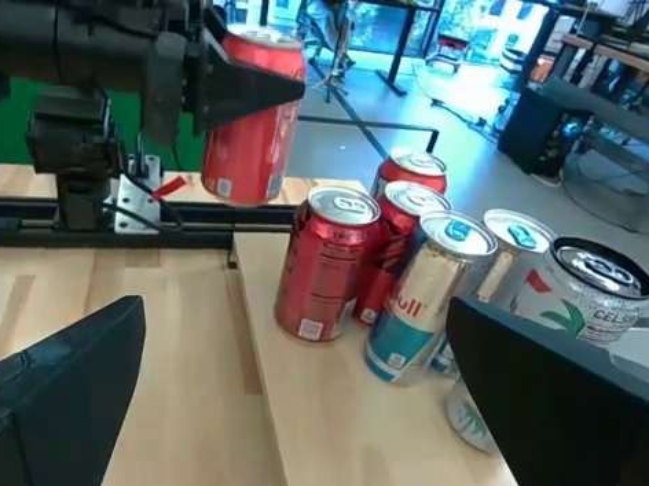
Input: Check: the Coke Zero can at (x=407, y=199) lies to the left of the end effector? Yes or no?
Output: No
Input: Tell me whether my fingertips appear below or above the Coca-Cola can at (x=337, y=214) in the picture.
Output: Below
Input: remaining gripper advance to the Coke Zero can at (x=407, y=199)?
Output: ~24.2 cm
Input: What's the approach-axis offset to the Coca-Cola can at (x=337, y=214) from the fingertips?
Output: ~20.4 cm
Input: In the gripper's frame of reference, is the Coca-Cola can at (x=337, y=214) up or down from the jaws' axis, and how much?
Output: 3.6 cm down
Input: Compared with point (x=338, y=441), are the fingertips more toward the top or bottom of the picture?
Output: Top
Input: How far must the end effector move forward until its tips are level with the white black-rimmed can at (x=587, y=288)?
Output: ~11.2 cm
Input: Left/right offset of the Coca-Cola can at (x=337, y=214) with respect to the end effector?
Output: 4.0 cm to the right
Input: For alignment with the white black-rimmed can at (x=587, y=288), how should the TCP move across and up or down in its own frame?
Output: 15.8 cm to the right, then 4.8 cm down
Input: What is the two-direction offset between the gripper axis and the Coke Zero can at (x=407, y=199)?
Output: 10.0 cm to the right, then 3.5 cm down
